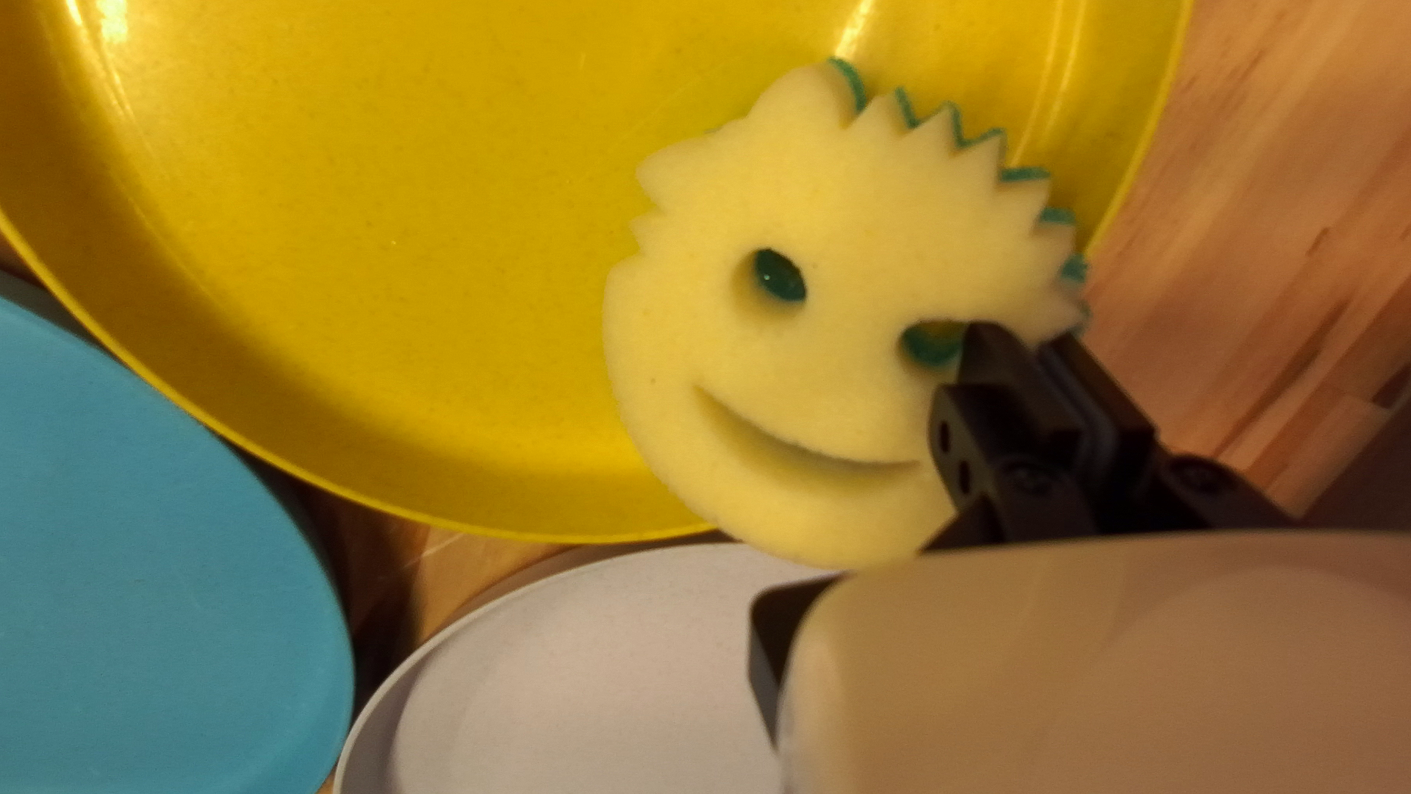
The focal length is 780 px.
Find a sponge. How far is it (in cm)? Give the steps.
Location: (839, 264)
Opposite edges: (686, 504), (953, 106)
Span in pixels = √((953 - 686)² + (504 - 106)²) = 479 px
Actual span ≈ 9.8 cm
Depth = focal length · actual span / span in pixels = 780 · 9.8 / 479 = 16.0 cm
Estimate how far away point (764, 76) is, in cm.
18.1
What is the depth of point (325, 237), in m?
0.187
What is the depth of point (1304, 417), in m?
0.252
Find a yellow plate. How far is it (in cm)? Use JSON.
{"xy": [369, 264], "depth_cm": 19.2}
